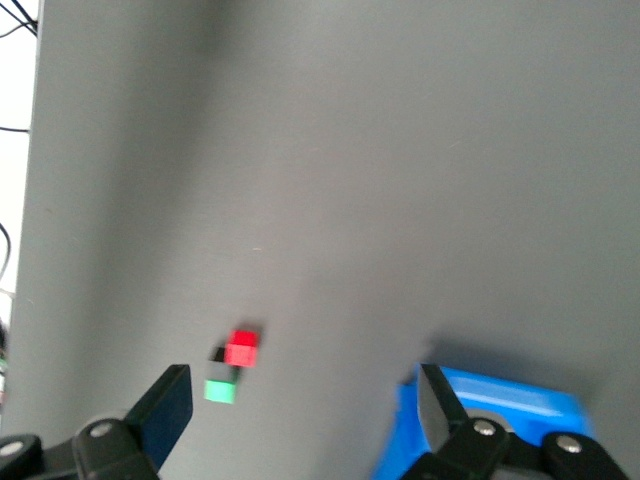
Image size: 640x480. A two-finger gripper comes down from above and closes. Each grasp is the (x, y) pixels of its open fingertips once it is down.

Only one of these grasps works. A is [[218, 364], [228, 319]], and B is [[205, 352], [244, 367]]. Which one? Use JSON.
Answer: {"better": "B", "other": "finger_hits_object"}

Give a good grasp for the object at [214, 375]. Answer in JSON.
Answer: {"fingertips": [[210, 341], [261, 366]]}

